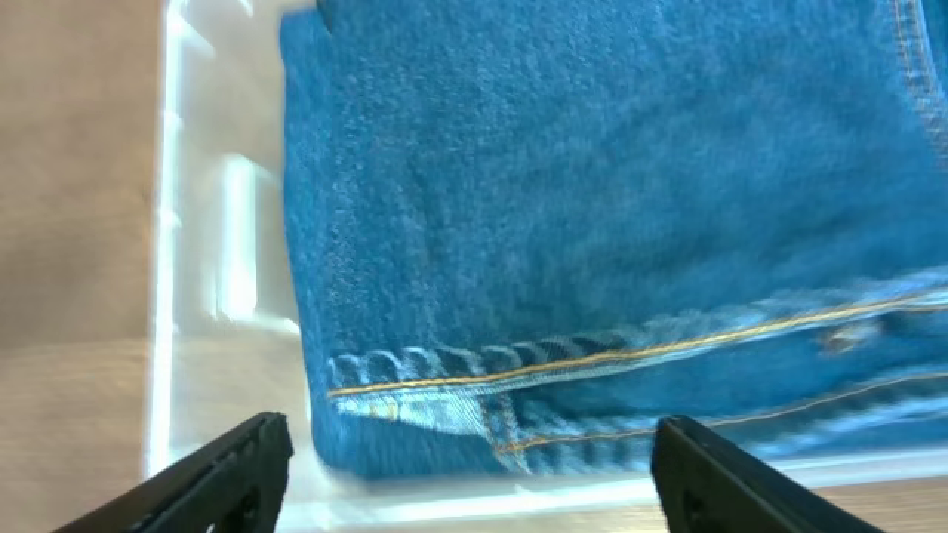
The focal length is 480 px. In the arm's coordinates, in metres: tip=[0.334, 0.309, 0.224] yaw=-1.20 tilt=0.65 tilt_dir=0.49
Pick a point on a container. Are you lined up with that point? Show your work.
Container: at (225, 350)
Where the gripper would land if it went straight down: (497, 397)
Offset right in the image ≈ -0.140 m
Offset up in the image ≈ 0.022 m
Image right, in the arm's axes = (cos(yaw), sin(yaw)) = (cos(-1.20), sin(-1.20)) = (0.362, -0.932)
Image up, in the arm's axes = (-sin(yaw), cos(yaw)) = (0.932, 0.362)
Move = offset right × image right + offset up × image up = -0.140 × (0.362, -0.932) + 0.022 × (0.932, 0.362) = (-0.030, 0.138) m
Goal = tip + move = (0.334, 0.309) + (-0.030, 0.138) = (0.304, 0.447) m
Length of the move = √((-0.030)² + 0.138²) = 0.141 m
Lined up (within 0.02 m)? 0.141 ≥ 0.02, so no
